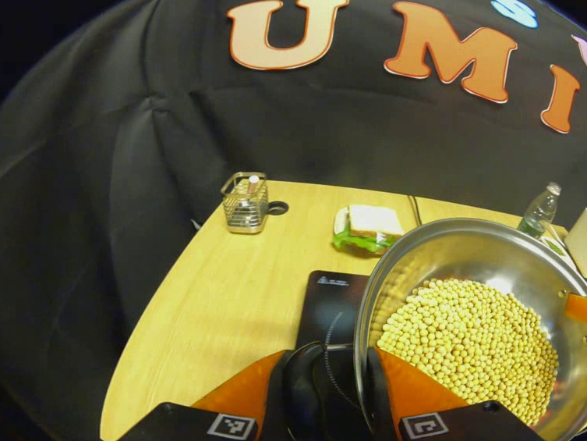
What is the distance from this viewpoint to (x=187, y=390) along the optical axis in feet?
0.728

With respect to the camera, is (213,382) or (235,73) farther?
(235,73)

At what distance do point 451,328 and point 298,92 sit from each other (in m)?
0.640

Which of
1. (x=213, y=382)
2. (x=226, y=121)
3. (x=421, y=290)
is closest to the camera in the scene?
(x=421, y=290)

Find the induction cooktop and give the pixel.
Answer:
[327, 308]

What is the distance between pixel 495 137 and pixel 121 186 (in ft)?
3.468

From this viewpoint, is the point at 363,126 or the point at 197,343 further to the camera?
the point at 363,126

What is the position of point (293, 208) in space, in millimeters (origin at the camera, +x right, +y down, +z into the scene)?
(-1, -34, 587)

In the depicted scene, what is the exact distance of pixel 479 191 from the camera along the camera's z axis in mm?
599

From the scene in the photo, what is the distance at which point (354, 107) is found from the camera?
55.8 centimetres

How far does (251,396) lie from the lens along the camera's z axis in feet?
0.243

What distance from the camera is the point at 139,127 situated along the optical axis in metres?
0.598

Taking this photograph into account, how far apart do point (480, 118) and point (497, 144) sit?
0.350 feet

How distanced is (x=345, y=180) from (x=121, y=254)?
28.18 inches

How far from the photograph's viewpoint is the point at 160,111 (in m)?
0.639

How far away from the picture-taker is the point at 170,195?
78.7 centimetres

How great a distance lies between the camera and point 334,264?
410mm

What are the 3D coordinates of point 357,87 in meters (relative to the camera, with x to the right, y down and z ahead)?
(0.141, -0.378, 0.522)
